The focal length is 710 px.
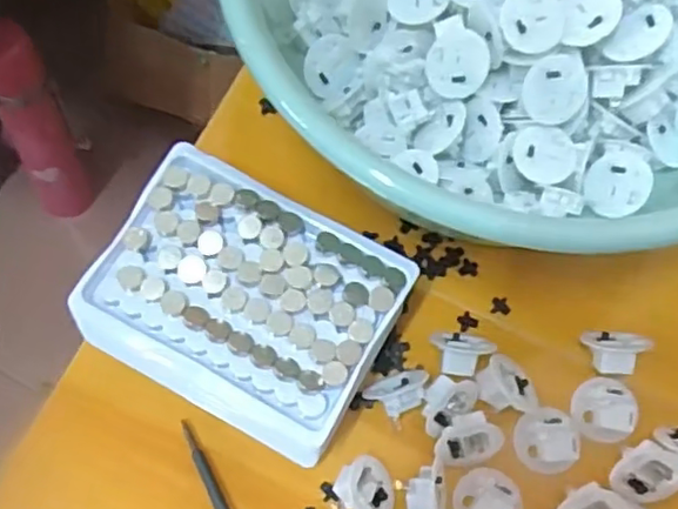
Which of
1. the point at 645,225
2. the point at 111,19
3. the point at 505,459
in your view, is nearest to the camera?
the point at 645,225

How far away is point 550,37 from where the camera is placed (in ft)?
1.255

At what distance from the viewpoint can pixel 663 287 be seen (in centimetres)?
39.8

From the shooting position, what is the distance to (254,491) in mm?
330

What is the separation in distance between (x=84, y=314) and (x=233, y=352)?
7.0 centimetres

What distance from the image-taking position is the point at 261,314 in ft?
1.024

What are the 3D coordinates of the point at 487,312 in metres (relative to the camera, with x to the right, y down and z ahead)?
(0.076, 0.032, 0.380)

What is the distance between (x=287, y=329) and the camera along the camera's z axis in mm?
312

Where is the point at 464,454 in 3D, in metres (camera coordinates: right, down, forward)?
(0.061, 0.098, 0.343)

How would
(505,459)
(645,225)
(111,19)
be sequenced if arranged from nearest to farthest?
(645,225), (505,459), (111,19)

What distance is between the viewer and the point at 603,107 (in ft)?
1.295

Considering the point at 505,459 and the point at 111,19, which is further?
the point at 111,19

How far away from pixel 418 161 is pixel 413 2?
85 millimetres

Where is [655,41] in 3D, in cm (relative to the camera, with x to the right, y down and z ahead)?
(15.2, -10.0, 38.8)

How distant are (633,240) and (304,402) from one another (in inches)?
5.91

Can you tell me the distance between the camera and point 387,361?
0.360 metres

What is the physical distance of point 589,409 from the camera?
36.3 cm

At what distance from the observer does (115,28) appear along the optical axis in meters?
0.827

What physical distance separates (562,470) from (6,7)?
0.647 m

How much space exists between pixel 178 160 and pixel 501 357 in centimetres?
18.2

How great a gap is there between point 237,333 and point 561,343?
0.174 meters

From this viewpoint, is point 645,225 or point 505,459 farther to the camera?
point 505,459
